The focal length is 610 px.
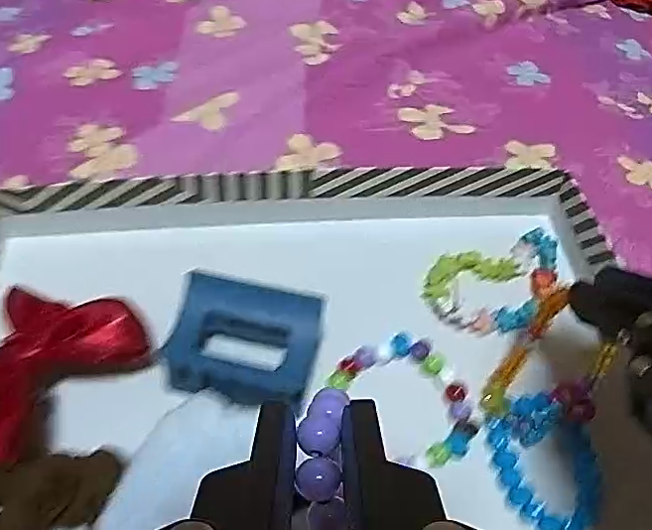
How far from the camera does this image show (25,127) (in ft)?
1.302

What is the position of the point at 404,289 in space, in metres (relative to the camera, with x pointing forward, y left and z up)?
(0.312, -0.040, -0.012)

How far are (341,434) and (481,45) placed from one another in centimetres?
44.7

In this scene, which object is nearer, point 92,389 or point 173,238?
point 92,389

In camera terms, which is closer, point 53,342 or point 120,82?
point 53,342

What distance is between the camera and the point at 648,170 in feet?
1.300

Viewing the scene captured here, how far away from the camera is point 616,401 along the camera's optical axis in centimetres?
27.1

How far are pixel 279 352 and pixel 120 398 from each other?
7.7 centimetres

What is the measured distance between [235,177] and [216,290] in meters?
0.071

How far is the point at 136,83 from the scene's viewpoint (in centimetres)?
43.2

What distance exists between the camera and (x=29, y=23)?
50.7cm

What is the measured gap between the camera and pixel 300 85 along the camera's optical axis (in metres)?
0.409

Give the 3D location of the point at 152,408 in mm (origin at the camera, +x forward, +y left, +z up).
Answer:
(260, 78, -64)

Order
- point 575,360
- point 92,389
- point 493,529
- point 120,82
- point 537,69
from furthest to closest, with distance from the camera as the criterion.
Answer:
point 537,69 > point 120,82 > point 575,360 > point 92,389 > point 493,529

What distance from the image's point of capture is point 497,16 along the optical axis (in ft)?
1.623

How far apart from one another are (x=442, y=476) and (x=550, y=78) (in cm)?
35.7

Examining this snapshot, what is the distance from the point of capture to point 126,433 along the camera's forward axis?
0.252 m

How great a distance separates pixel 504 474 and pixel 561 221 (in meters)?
0.160

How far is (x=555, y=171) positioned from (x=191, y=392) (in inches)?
9.03

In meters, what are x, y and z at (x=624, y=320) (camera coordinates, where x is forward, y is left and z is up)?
(0.203, -0.109, -0.020)

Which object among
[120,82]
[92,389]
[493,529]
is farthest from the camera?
[120,82]

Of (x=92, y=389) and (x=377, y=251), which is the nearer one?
(x=92, y=389)

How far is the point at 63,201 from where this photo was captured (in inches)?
12.10
